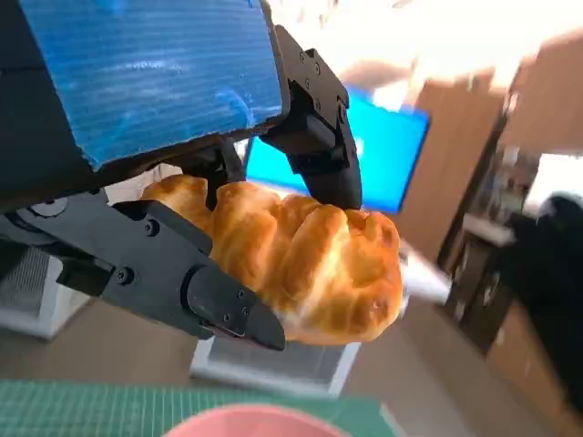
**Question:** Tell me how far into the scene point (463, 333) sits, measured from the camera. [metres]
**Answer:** 2.834m

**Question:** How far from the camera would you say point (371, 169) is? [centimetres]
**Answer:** 118.0cm

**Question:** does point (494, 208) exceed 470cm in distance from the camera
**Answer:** no

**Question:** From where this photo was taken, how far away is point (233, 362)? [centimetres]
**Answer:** 144.2cm

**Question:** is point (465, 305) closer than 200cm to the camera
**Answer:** no

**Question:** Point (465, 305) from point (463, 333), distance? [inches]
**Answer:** 9.0in

